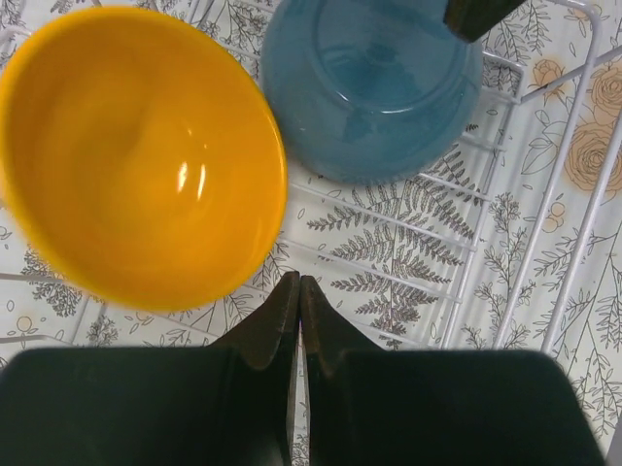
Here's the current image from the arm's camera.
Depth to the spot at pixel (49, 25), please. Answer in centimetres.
11.7
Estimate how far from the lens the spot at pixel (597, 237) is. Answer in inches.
8.7
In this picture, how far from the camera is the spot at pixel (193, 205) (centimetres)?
17.8
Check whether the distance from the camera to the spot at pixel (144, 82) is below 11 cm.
No.
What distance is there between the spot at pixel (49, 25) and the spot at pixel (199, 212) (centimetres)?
8.7
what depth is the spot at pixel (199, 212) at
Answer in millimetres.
178
